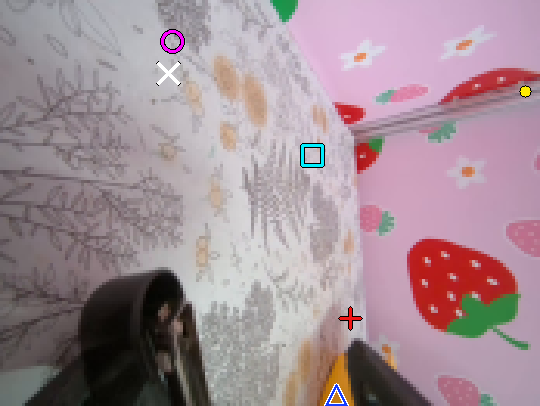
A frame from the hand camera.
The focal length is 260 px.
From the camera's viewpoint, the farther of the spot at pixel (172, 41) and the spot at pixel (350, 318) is the spot at pixel (350, 318).
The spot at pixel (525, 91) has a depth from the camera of 22.1 inches.
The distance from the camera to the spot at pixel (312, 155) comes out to 13.6 inches.
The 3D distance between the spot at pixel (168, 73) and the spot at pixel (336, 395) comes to 12.9 inches.
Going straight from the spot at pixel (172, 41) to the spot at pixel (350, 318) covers 18.1 inches.
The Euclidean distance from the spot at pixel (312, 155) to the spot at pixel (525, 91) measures 19.2 inches.
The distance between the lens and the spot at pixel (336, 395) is 11.3 inches.
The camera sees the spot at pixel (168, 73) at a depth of 5.1 inches.
